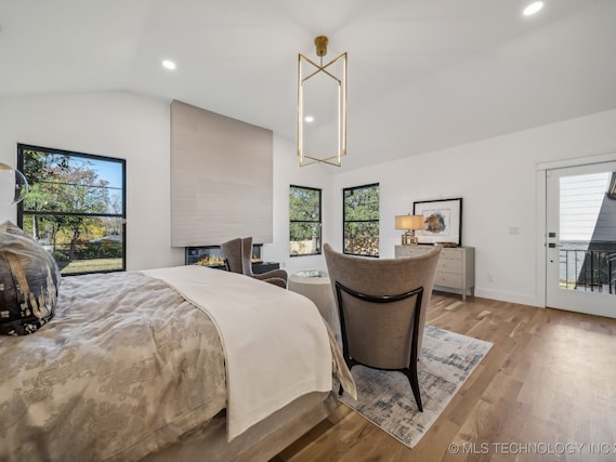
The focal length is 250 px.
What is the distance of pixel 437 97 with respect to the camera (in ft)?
11.9

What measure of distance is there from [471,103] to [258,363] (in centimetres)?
418

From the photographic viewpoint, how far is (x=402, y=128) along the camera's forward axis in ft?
14.4

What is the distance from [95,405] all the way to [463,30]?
3764 millimetres

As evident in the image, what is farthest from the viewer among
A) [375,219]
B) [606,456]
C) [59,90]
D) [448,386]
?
[375,219]

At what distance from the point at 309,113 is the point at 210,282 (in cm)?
354

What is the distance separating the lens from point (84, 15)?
194 cm

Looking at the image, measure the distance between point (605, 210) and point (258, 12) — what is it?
4.61 m

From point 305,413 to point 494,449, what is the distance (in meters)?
1.00

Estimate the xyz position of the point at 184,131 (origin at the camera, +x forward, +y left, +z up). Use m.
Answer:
(3.98, 1.99, 1.60)

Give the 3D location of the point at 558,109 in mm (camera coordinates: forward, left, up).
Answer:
(3379, -3191, 1556)

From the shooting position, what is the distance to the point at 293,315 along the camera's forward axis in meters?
1.33

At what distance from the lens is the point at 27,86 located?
265 cm

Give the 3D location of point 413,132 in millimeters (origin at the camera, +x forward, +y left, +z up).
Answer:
(4418, -1782, 1691)

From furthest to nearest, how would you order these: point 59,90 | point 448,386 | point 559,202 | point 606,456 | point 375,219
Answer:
point 375,219, point 559,202, point 59,90, point 448,386, point 606,456

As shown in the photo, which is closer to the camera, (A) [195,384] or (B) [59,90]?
(A) [195,384]

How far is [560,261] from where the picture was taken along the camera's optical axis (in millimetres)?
3602

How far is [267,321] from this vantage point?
1227 millimetres

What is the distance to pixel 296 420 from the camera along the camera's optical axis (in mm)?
1359

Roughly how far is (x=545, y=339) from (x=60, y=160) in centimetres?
604

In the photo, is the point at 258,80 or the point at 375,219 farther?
the point at 375,219

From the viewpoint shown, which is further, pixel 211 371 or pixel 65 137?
pixel 65 137

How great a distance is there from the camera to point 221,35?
247 centimetres
